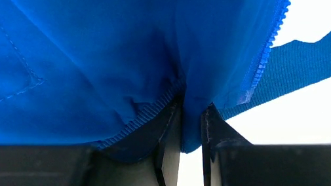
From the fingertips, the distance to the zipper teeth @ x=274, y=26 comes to 2.5in.
